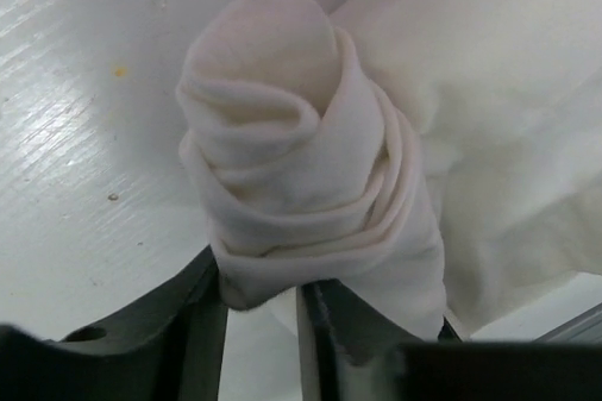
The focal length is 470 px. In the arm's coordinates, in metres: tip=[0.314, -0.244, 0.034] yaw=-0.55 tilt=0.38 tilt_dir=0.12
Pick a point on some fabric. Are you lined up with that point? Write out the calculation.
Fabric: at (301, 157)
Spot straight below the gripper: (246, 206)
Gap right in the image ≈ 0.006 m
Gap up in the image ≈ 0.044 m
Image right, in the arm's axes = (cos(yaw), sin(yaw)) = (cos(-0.55), sin(-0.55)) = (0.853, -0.523)
Image up, in the arm's axes = (-sin(yaw), cos(yaw)) = (0.523, 0.853)
Move = gap right × image right + gap up × image up = 0.006 × (0.853, -0.523) + 0.044 × (0.523, 0.853) = (0.028, 0.034) m
New position = tip + move = (0.314, -0.244) + (0.028, 0.034) = (0.342, -0.210) m
Length of the move = √(0.028² + 0.034²) = 0.044 m
Lined up (within 0.02 m)? 0.044 ≥ 0.02, so no
